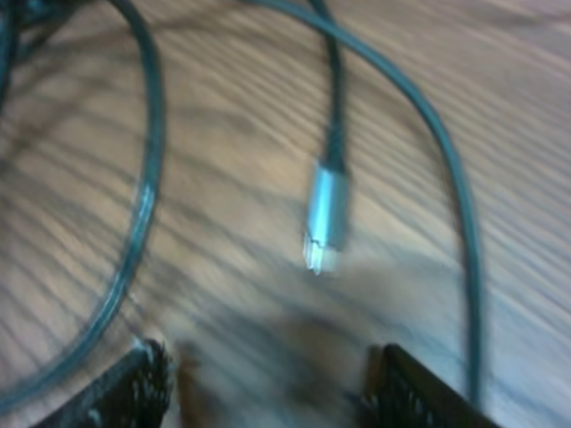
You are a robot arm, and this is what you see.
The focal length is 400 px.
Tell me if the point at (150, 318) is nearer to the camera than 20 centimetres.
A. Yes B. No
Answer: A. Yes
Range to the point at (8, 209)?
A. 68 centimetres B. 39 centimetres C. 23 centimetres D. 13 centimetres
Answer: D. 13 centimetres
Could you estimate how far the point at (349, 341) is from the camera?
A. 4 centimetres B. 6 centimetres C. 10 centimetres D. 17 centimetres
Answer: C. 10 centimetres
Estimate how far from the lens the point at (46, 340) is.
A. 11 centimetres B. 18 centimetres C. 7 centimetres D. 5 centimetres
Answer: A. 11 centimetres
